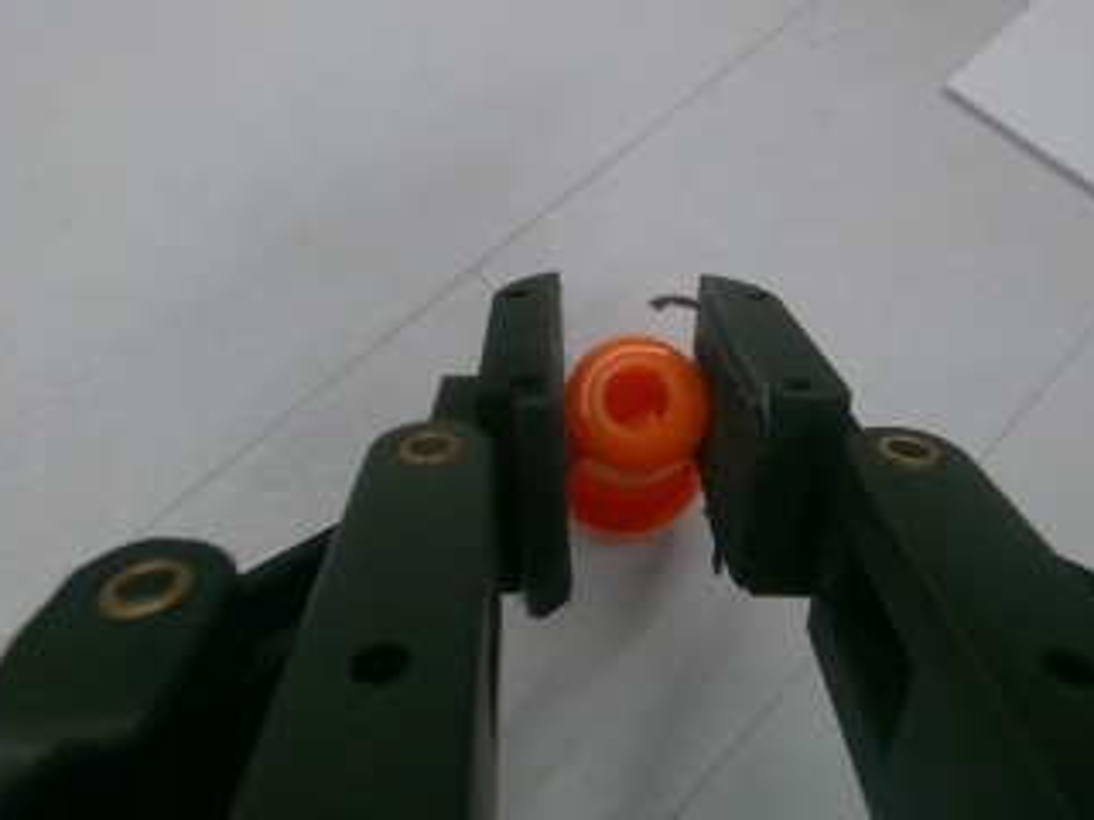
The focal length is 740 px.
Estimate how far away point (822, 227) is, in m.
0.144
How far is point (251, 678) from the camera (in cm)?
6.4
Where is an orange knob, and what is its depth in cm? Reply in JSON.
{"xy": [634, 398], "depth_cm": 10.4}
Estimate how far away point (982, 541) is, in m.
0.064
